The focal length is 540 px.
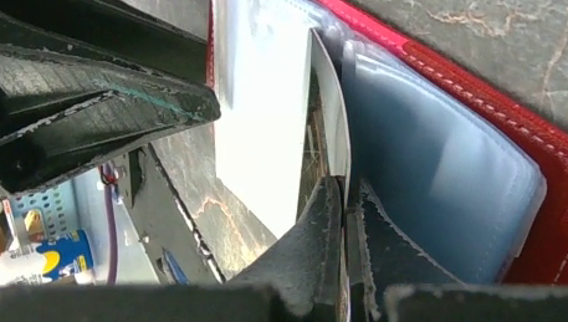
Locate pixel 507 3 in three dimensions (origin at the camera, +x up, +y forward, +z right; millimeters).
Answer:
(30, 97, 43)

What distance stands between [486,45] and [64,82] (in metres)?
0.14

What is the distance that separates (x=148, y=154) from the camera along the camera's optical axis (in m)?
0.39

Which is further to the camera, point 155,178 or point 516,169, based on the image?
point 155,178

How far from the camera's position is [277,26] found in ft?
0.53

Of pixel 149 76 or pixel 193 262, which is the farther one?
pixel 193 262

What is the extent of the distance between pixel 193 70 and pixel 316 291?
0.16 meters

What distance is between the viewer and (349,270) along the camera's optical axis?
87mm

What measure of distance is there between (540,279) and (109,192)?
1.605ft

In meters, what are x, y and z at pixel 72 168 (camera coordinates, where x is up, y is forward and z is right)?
(-0.002, 0.210, -0.077)

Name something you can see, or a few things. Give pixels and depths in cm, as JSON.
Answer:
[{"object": "bluish sleeves", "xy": [438, 162], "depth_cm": 11.5}]

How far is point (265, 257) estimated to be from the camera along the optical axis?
92 mm

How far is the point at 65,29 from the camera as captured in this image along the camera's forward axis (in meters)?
0.21

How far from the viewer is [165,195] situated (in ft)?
1.22

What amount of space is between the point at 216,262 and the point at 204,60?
137mm

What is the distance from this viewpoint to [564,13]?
0.09m

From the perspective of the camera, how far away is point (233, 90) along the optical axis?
0.20m
